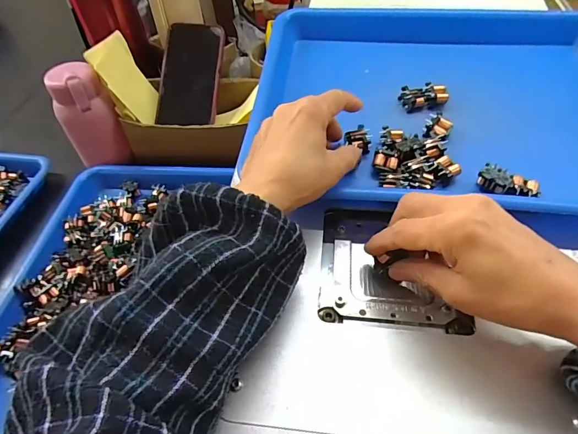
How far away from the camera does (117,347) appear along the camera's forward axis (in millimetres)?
178

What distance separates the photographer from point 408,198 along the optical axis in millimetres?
236

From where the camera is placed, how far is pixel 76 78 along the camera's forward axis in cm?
44.4

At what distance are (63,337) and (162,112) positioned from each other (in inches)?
15.23

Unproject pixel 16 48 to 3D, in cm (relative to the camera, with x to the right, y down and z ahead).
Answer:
(-70.6, -43.5, 98.2)

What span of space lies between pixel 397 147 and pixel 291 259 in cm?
14.5

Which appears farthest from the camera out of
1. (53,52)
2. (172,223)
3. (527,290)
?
(53,52)

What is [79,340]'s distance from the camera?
0.603ft

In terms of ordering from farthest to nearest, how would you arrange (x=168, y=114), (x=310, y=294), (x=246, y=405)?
(x=168, y=114), (x=310, y=294), (x=246, y=405)

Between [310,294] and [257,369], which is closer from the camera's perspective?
[257,369]

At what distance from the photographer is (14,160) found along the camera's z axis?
51.7 cm

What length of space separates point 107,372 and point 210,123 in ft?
1.293

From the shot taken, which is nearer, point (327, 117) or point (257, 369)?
point (257, 369)

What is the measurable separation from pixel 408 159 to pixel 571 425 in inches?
7.78

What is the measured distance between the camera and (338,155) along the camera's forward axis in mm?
264

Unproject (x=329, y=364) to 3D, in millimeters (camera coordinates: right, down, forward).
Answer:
(24, 88, 226)

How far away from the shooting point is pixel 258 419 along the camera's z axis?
0.203 meters

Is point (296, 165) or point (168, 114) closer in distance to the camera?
point (296, 165)

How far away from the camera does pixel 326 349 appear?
0.233 meters

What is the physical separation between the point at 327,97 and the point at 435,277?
0.138 meters

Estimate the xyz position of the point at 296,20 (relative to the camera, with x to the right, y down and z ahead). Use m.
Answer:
(0.008, -0.207, 0.401)

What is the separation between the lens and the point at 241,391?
213mm
